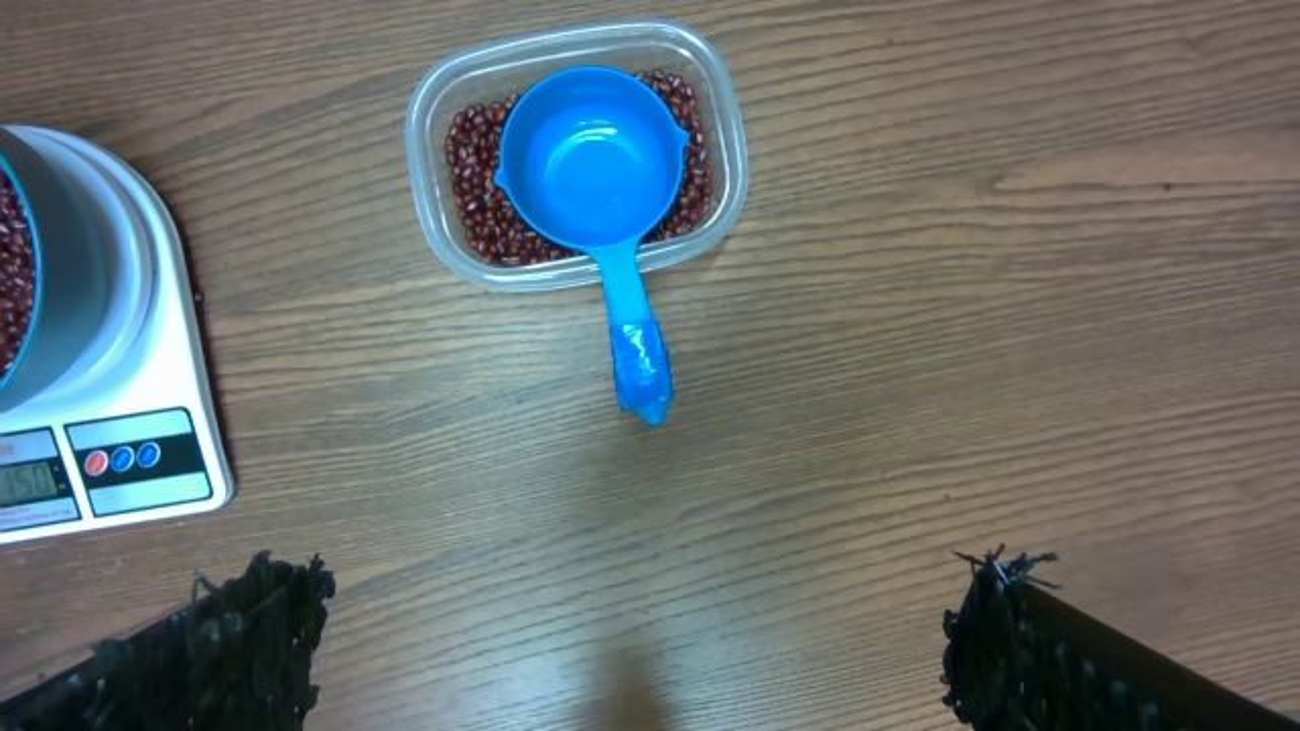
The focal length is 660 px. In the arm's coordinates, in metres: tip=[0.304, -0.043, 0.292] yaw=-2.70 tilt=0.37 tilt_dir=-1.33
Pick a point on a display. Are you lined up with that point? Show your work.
Display: pixel (37, 476)
Going straight down, the gripper lands at: (608, 388)
Offset right in the picture ≈ -0.317 m
Offset up in the picture ≈ -0.047 m
Picture right, in the arm's axes = (cos(yaw), sin(yaw)) = (cos(-2.70), sin(-2.70)) = (-0.904, -0.427)
Picture up, in the arm's axes = (-sin(yaw), cos(yaw)) = (0.427, -0.904)
Move = offset right · picture right + offset up · picture up = -0.317 · (-0.904, -0.427) + (-0.047) · (0.427, -0.904) = (0.266, 0.178) m
New position = tip + move = (0.304, -0.043) + (0.266, 0.178) = (0.570, 0.135) m
Length of the move = √(0.266² + 0.178²) = 0.320 m
Lined up (within 0.02 m)? 0.320 ≥ 0.02, so no
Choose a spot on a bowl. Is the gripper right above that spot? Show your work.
Bowl: pixel (494, 70)
Going straight down, the gripper lands at: (608, 388)
Offset right in the picture ≈ -0.057 m
Offset up in the picture ≈ 0.162 m
Picture right, in the arm's axes = (cos(yaw), sin(yaw)) = (cos(-2.70), sin(-2.70)) = (-0.904, -0.427)
Picture up, in the arm's axes = (-sin(yaw), cos(yaw)) = (0.427, -0.904)
Move = offset right · picture right + offset up · picture up = -0.057 · (-0.904, -0.427) + 0.162 · (0.427, -0.904) = (0.121, -0.122) m
New position = tip + move = (0.304, -0.043) + (0.121, -0.122) = (0.425, -0.165) m
Length of the move = √(0.121² + (-0.122)²) = 0.172 m
Lined up (within 0.02 m)? 0.172 ≥ 0.02, so no
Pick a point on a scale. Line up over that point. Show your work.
Scale: pixel (110, 439)
Going straight down, the gripper lands at: (608, 388)
Offset right in the picture ≈ -0.277 m
Offset up in the picture ≈ -0.026 m
Picture right, in the arm's axes = (cos(yaw), sin(yaw)) = (cos(-2.70), sin(-2.70)) = (-0.904, -0.427)
Picture up, in the arm's axes = (-sin(yaw), cos(yaw)) = (0.427, -0.904)
Move = offset right · picture right + offset up · picture up = -0.277 · (-0.904, -0.427) + (-0.026) · (0.427, -0.904) = (0.239, 0.142) m
New position = tip + move = (0.304, -0.043) + (0.239, 0.142) = (0.543, 0.099) m
Length of the move = √(0.239² + 0.142²) = 0.278 m
Lined up before the move (within 0.02 m)? 0.278 ≥ 0.02, so no
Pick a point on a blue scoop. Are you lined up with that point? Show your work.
Blue scoop: pixel (594, 139)
Going straight down, the gripper lands at: (608, 388)
Offset right in the picture ≈ -0.009 m
Offset up in the picture ≈ 0.138 m
Picture right, in the arm's axes = (cos(yaw), sin(yaw)) = (cos(-2.70), sin(-2.70)) = (-0.904, -0.427)
Picture up, in the arm's axes = (-sin(yaw), cos(yaw)) = (0.427, -0.904)
Move = offset right · picture right + offset up · picture up = -0.009 · (-0.904, -0.427) + 0.138 · (0.427, -0.904) = (0.067, -0.121) m
New position = tip + move = (0.304, -0.043) + (0.067, -0.121) = (0.371, -0.164) m
Length of the move = √(0.067² + (-0.121)²) = 0.138 m
Lined up (within 0.02 m)? 0.138 ≥ 0.02, so no
